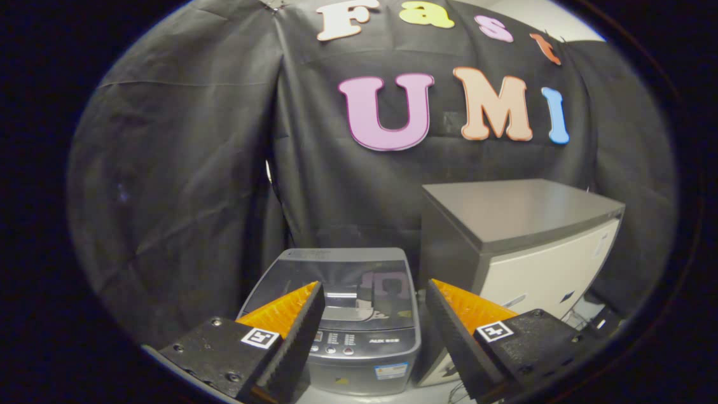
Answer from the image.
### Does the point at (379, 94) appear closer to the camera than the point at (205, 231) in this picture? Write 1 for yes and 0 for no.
0

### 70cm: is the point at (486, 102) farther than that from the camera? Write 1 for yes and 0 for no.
0

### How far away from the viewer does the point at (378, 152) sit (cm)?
53.1

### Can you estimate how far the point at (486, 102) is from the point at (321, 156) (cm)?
50.4

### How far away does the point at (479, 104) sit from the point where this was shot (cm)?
44.7

